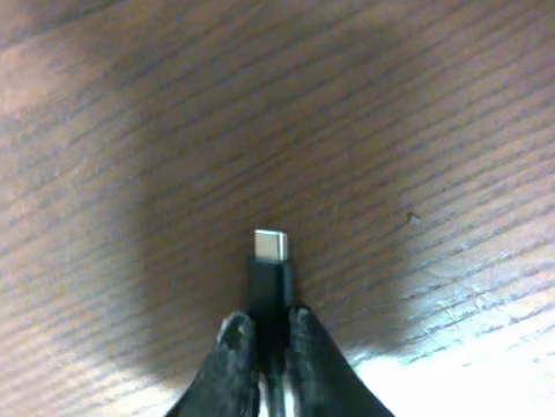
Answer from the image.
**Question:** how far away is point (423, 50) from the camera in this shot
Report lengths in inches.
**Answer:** It's roughly 3.5 inches from the lens.

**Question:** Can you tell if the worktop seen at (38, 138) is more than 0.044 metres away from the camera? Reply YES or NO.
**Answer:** YES

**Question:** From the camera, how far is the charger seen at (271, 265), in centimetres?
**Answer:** Close to 9.5 centimetres.

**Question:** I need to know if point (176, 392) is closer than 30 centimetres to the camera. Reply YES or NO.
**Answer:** YES

